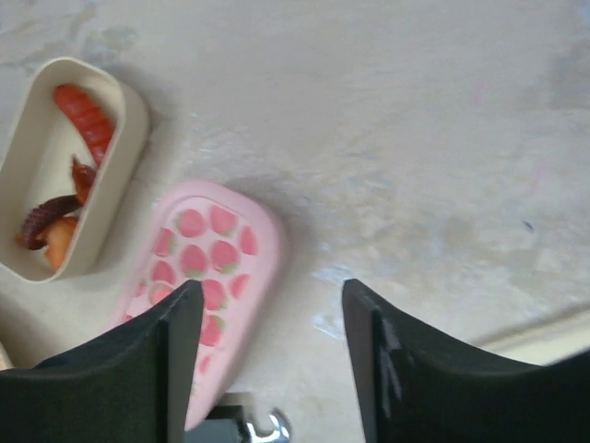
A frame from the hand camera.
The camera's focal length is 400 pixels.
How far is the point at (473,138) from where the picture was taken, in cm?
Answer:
29 centimetres
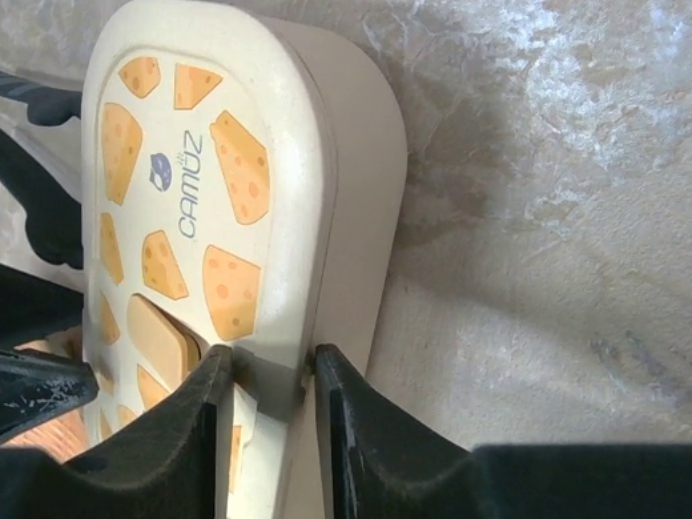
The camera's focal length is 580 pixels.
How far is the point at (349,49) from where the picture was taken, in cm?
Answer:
15 centimetres
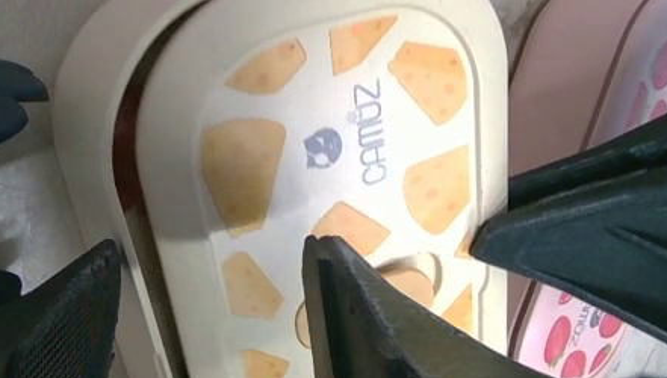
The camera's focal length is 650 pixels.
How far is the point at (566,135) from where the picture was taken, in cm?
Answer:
27 centimetres
